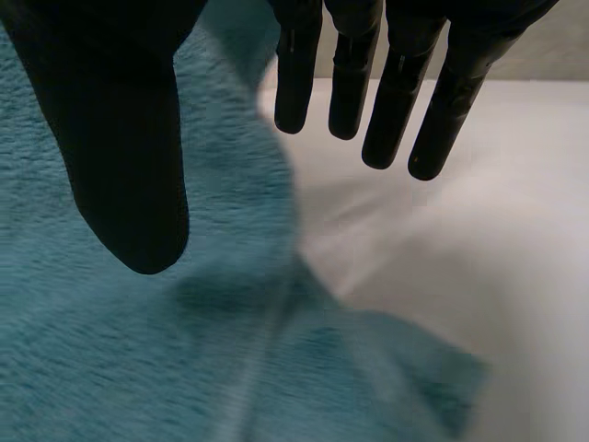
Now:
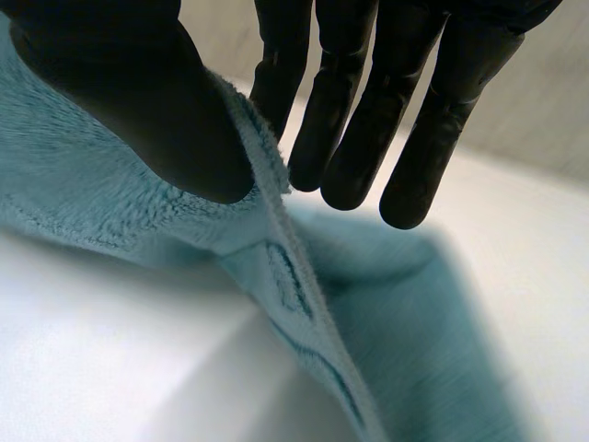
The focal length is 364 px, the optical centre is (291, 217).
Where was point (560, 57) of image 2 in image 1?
out of view
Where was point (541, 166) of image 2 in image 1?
out of view
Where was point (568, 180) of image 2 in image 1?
out of view
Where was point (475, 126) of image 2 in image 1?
out of view
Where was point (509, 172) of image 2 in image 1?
out of view
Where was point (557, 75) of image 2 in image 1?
out of view
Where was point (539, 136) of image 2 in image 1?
out of view
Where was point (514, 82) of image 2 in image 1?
out of view
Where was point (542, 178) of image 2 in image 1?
out of view
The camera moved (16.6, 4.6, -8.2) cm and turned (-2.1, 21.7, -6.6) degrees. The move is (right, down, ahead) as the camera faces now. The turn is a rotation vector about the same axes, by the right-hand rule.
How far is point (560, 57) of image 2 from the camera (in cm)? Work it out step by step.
Same point in image 1: out of view, so can't triangulate
Depth by eye ≈ 50.6 cm
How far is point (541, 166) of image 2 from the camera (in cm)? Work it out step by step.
Same point in image 1: out of view, so can't triangulate
Depth by eye ≈ 56.4 cm
